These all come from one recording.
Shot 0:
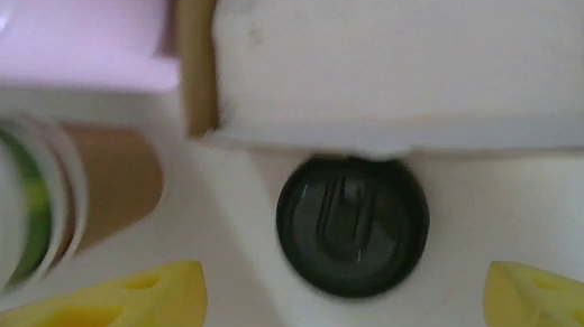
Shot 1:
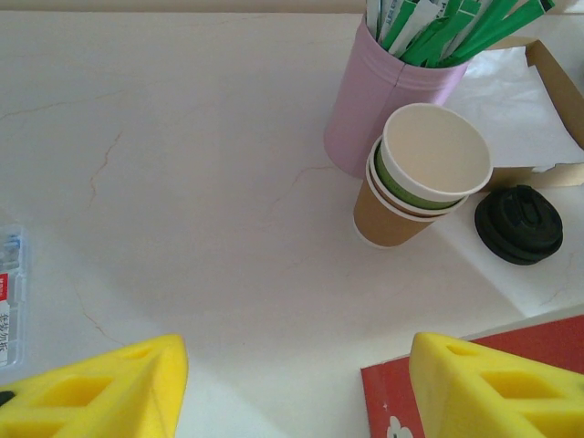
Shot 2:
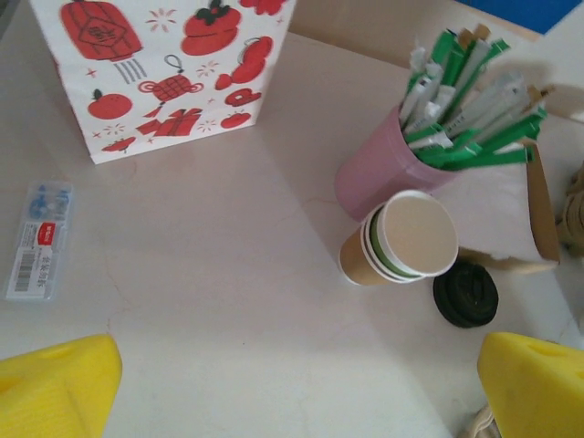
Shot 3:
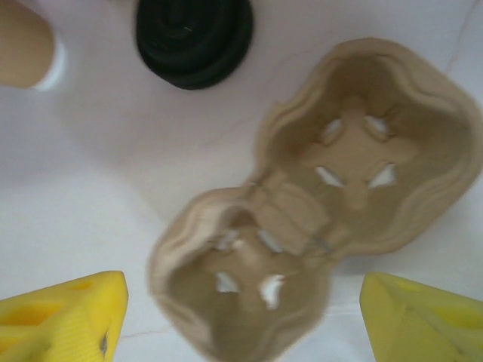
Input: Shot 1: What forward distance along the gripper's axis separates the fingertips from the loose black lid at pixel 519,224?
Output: around 268 mm
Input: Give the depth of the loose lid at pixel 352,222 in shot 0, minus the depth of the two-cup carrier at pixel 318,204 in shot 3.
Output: 71 mm
